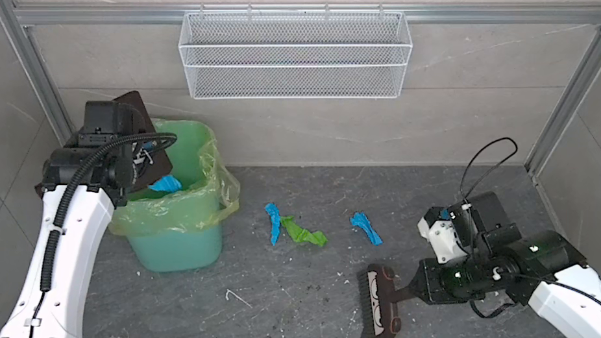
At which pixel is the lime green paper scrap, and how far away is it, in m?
(314, 237), 1.069 m
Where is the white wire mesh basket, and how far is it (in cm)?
(222, 56), 91.3 cm
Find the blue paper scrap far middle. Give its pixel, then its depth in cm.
(360, 219), 110.7 cm
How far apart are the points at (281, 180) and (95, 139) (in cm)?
65.7
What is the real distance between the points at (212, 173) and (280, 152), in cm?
47.0
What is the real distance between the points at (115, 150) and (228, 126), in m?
0.615
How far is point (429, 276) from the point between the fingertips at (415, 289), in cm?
10.9
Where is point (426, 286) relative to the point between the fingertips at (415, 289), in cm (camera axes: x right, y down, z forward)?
-1.2, -2.2, -10.7
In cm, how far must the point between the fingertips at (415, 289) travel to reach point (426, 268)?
11.2
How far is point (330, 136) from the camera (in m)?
1.207
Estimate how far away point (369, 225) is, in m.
1.095
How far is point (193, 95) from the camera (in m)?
0.963
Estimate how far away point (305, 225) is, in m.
1.118
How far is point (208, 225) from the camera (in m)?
0.901
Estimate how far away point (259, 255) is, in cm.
106.2
